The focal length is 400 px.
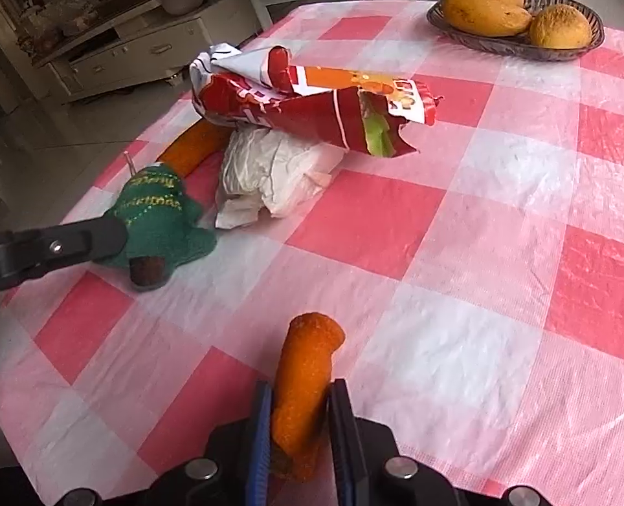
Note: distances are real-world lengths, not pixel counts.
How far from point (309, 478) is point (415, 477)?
0.049 m

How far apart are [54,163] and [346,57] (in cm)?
183.8

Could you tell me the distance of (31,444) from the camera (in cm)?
13.9

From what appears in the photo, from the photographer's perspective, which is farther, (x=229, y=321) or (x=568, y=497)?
(x=229, y=321)

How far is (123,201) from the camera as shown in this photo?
6.83 inches

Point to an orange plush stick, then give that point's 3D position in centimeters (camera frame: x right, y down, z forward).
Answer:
(305, 374), at (-0.2, 3.4, 10.7)

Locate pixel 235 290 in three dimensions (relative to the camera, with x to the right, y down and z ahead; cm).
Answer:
(-3.2, 1.6, 16.7)

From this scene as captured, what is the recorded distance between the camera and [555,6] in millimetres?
213

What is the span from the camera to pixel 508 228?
14.9cm

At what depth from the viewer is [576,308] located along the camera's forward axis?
0.118 m

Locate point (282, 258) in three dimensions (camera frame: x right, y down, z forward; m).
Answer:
(-0.013, 0.002, 0.171)

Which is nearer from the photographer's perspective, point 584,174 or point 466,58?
point 584,174

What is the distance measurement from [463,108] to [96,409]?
0.245m

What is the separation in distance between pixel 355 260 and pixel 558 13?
0.819 ft

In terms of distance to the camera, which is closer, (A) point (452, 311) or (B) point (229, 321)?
(A) point (452, 311)

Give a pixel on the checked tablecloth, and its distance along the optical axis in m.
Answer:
[593,277], 0.124 m

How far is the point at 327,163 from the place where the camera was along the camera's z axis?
0.588 feet

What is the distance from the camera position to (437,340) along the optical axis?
12.8 centimetres

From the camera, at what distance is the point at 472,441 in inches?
4.04
